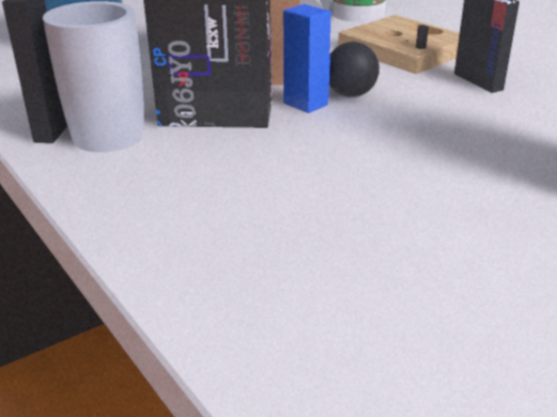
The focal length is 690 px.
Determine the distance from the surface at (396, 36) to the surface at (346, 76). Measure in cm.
12.2
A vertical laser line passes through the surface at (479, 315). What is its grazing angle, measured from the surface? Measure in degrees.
90
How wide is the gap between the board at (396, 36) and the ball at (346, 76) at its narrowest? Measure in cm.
4.9
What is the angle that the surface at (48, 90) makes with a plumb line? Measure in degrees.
1
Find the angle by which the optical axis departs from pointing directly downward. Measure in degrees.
58
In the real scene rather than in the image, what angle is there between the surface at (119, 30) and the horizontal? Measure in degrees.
90
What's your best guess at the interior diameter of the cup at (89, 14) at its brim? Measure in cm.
4.3
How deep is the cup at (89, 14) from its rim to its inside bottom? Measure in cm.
7.7
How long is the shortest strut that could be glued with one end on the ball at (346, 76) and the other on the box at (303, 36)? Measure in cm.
0.6
